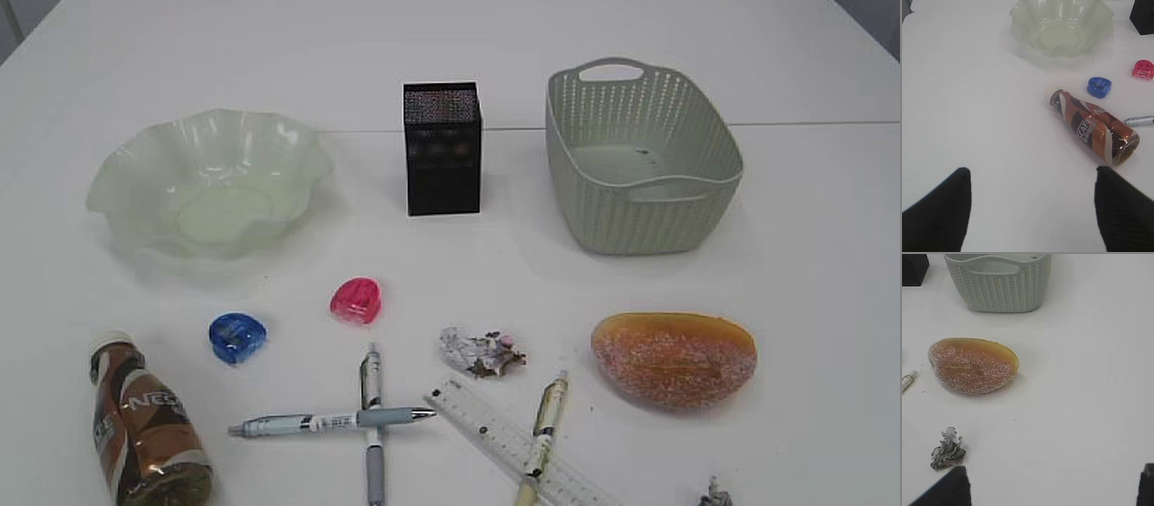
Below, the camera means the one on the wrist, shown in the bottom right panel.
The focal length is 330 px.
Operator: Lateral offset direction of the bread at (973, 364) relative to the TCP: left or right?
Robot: left
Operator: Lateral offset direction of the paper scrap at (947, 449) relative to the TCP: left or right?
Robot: left
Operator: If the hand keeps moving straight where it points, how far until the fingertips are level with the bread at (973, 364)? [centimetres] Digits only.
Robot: 27.7
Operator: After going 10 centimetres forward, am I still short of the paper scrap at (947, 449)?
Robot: Yes
